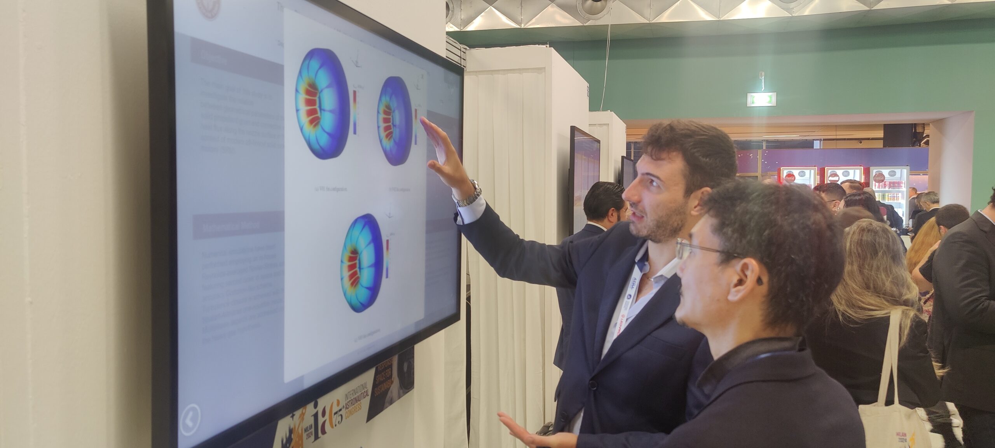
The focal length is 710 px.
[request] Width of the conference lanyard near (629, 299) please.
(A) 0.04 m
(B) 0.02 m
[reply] (B)
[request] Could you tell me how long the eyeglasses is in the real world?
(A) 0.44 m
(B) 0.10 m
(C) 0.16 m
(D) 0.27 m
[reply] (C)
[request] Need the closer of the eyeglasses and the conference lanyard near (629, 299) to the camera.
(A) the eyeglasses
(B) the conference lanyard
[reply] (A)
